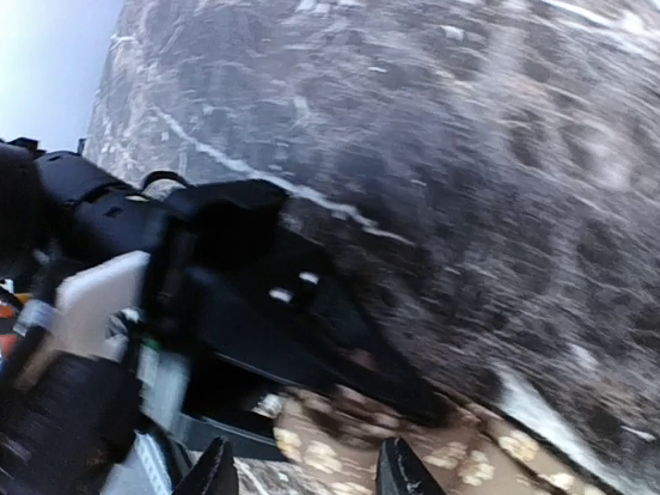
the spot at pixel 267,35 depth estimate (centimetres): 20.3
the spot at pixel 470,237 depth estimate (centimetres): 12.7
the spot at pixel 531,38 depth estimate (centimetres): 10.8
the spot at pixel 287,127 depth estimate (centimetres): 19.1
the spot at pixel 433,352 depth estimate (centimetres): 13.6
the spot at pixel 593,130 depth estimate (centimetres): 9.7
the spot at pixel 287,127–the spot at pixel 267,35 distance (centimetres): 6.2
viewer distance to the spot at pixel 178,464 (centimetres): 29.8
